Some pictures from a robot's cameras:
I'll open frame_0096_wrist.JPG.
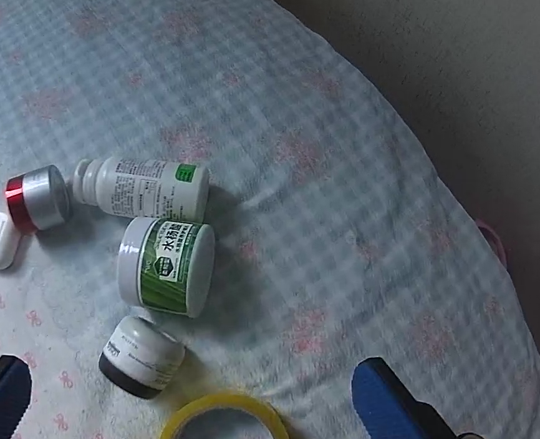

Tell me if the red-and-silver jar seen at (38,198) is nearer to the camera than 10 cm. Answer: No
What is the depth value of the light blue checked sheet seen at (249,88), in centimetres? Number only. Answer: 36.3
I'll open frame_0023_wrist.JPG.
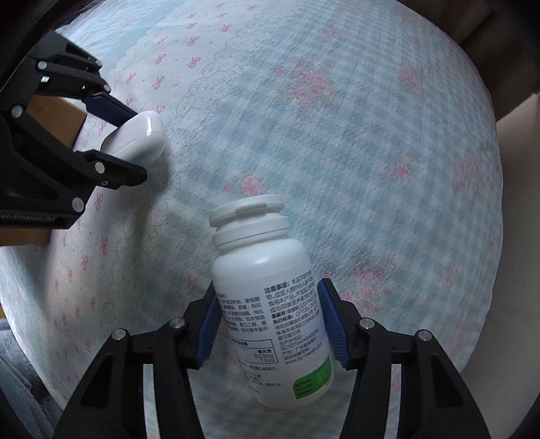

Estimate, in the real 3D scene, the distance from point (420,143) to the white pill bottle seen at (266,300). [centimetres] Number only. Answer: 16.9
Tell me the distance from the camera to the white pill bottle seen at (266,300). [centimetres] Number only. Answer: 8.1
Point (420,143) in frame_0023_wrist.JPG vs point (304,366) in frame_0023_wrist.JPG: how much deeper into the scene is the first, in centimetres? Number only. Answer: 4.7
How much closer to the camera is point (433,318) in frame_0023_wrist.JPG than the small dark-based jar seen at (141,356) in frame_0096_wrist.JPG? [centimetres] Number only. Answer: 11.5
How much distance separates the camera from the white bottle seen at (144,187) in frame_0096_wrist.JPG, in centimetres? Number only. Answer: 27.5
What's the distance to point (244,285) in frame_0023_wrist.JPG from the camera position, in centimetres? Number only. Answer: 8.2
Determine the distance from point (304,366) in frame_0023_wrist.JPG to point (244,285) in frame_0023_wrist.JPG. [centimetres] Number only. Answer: 4.9
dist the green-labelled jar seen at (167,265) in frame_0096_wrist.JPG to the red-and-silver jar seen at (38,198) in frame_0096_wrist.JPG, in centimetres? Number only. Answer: 12.5
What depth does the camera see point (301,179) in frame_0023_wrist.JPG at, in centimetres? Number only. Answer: 13.0
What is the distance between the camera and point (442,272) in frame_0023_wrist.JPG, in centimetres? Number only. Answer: 12.3
